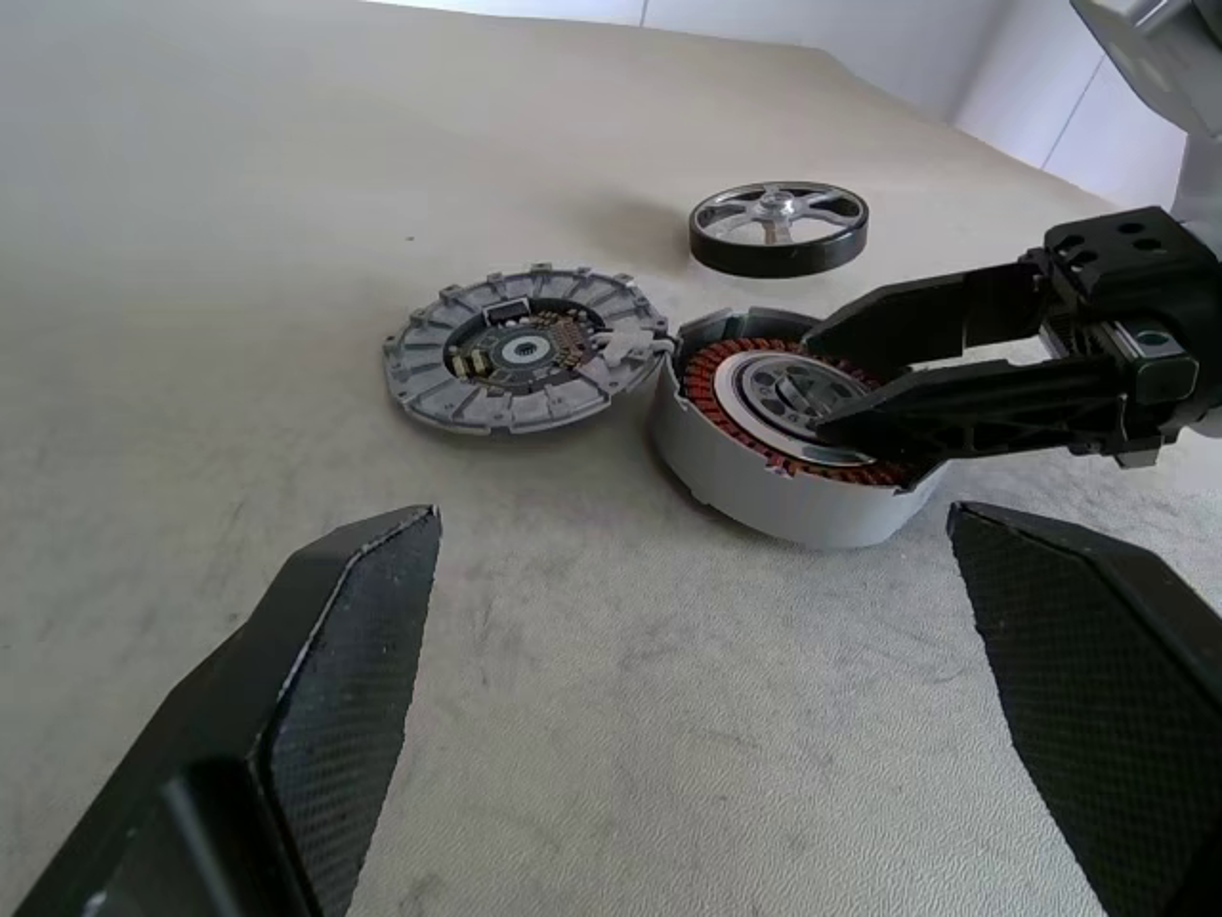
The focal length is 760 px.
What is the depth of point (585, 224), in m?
0.362
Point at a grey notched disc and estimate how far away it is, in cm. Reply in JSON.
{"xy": [503, 358], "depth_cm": 24.6}
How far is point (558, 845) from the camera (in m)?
0.139
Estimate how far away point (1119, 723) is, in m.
0.070
